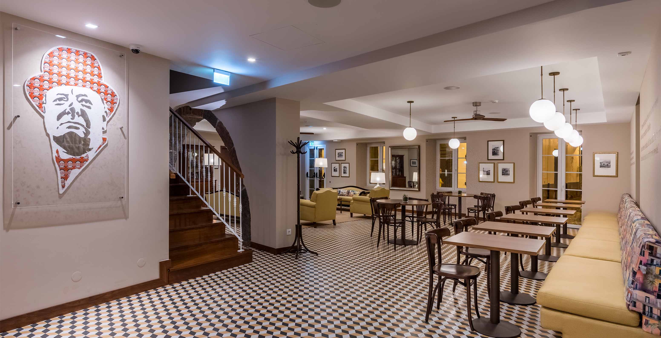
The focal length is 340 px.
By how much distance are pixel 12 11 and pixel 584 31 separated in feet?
15.4

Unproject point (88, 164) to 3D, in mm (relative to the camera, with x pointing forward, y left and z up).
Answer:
(3412, 2404, 41)

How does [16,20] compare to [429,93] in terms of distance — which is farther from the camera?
[429,93]

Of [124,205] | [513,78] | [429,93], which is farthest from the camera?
[429,93]

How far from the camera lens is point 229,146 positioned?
250 inches

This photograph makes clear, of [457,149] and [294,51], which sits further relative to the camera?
[457,149]

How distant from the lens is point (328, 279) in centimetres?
430

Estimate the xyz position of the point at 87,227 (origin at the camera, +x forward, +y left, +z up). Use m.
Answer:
(3.39, 2.40, -0.58)

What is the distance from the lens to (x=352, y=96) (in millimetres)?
5371

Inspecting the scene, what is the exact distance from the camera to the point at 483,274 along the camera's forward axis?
458cm

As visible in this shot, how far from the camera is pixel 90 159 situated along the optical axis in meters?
3.42

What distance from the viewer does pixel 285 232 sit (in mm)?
5668

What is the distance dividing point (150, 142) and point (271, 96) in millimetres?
2091

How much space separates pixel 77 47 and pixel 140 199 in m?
1.63

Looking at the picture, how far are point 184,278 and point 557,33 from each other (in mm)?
4615

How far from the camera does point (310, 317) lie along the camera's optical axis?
3.21m

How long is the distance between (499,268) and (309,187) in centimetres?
1073

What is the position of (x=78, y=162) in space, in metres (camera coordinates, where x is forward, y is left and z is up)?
(3.33, 2.45, 0.06)

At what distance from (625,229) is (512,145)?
19.1 ft

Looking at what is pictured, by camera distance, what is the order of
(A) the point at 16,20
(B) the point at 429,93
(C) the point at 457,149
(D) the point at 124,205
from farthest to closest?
(C) the point at 457,149, (B) the point at 429,93, (D) the point at 124,205, (A) the point at 16,20

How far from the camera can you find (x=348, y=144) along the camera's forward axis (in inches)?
490

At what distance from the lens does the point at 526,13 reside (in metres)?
2.71

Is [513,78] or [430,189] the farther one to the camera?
[430,189]
